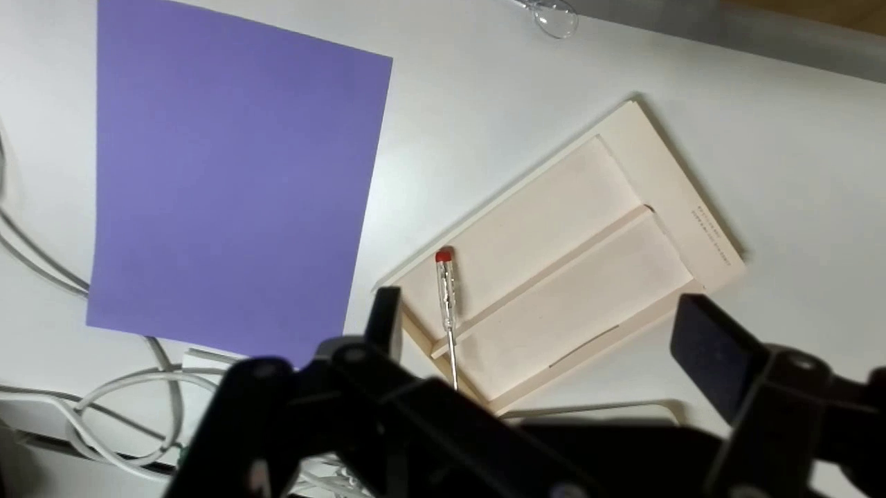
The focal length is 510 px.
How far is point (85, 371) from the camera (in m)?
0.559
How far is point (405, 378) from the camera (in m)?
0.108
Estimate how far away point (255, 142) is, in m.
0.467
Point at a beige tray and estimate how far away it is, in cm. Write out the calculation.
Location: (585, 247)
Endpoints: (429, 357), (689, 184)
Size in pixels = √((689 - 429)² + (357 - 184)²) = 312 px
Real size ≈ 28.3 cm
Depth = focal length × real size / size in pixels = 510 × 28.3 / 312 = 46.3 cm
